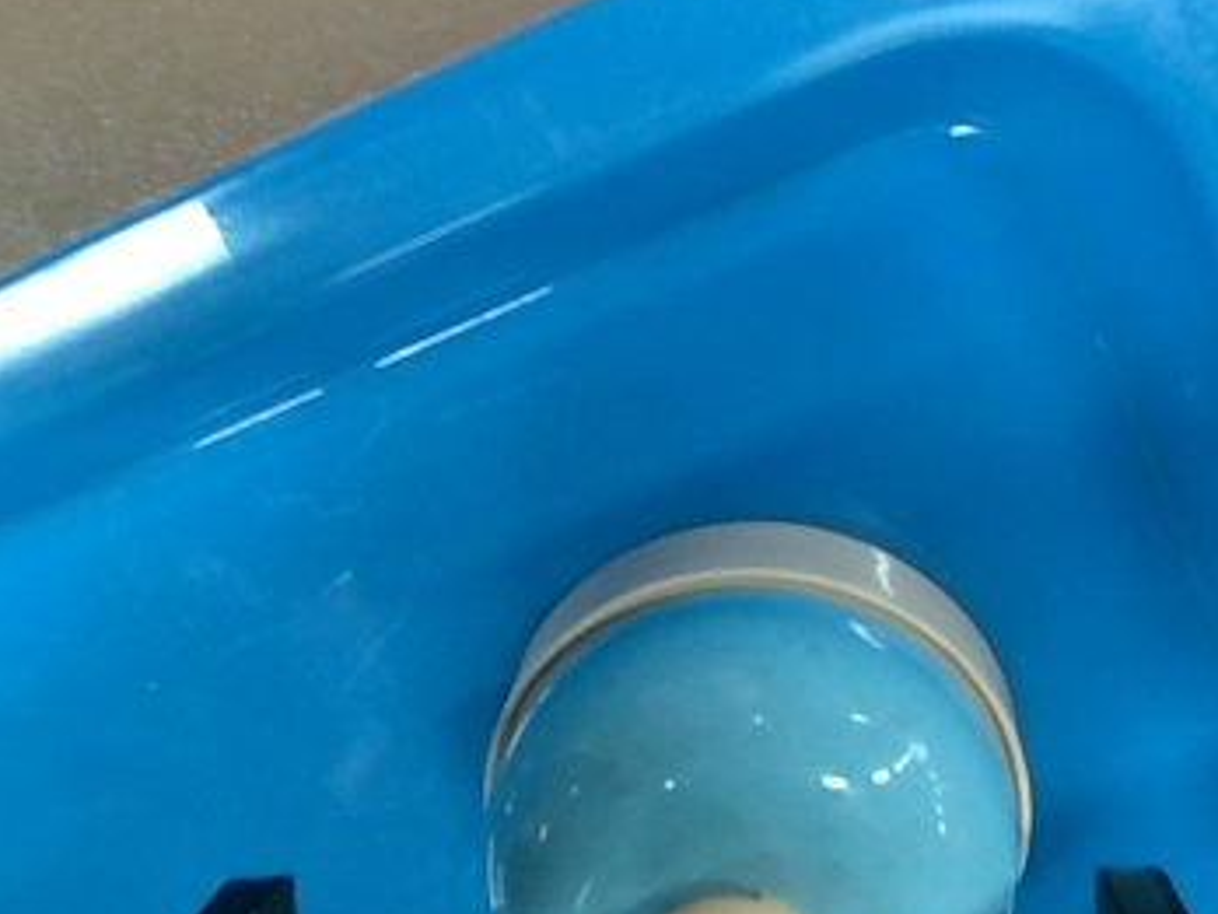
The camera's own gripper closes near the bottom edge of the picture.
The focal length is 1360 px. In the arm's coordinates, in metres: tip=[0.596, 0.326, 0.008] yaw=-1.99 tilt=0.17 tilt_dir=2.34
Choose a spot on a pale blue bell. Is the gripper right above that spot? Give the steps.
Pale blue bell: at (750, 824)
Going straight down, the gripper lands at: (695, 898)
Offset right in the picture: about 0.010 m
Offset up in the picture: about 0.027 m
Picture right, in the arm's axes = (cos(yaw), sin(yaw)) = (cos(-1.99), sin(-1.99)) = (-0.407, -0.913)
Picture up, in the arm's axes = (-sin(yaw), cos(yaw)) = (0.913, -0.407)
Move = offset right * picture right + offset up * picture up = 0.010 * (-0.407, -0.913) + 0.027 * (0.913, -0.407) = (0.021, -0.020) m
New position = tip + move = (0.596, 0.326) + (0.021, -0.020) = (0.617, 0.306) m
Distance to move = sqrt(0.021^2 + (-0.020)^2) = 0.029 m
Lined up (within 0.02 m)? 0.029 >= 0.02, so no
